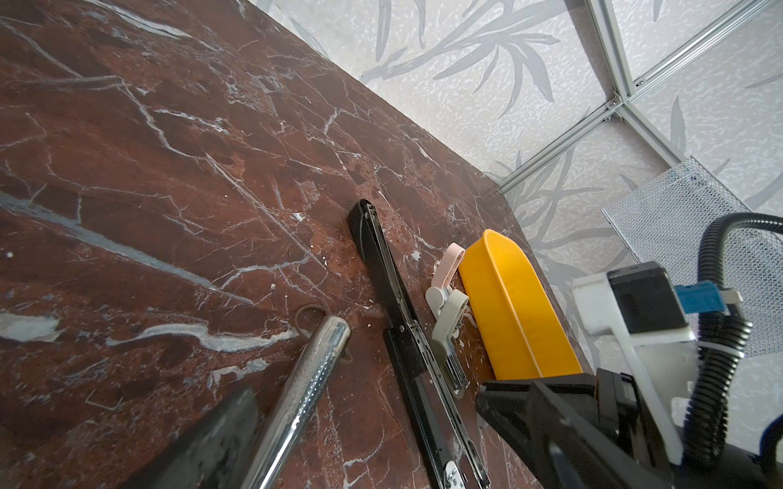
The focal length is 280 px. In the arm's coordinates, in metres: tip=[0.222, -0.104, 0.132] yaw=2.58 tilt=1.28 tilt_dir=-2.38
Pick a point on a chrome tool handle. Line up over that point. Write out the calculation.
Chrome tool handle: at (313, 372)
Where the gripper would land: (264, 443)
Gap right in the image ≈ 0.018 m
Gap up in the image ≈ 0.036 m
Image right, in the arm's axes = (cos(yaw), sin(yaw)) = (cos(2.58), sin(2.58)) = (-0.846, 0.533)
Image up, in the arm's axes = (-sin(yaw), cos(yaw)) = (-0.533, -0.846)
Move = gap right × image right + gap up × image up = 0.018 × (-0.846, 0.533) + 0.036 × (-0.533, -0.846) = (-0.034, -0.021) m
New position = tip + move = (0.222, -0.104) + (-0.034, -0.021) = (0.188, -0.125) m
Length of the move = √((-0.034)² + (-0.021)²) = 0.040 m
Lined up to begin with (within 0.02 m)? 0.040 ≥ 0.02, so no
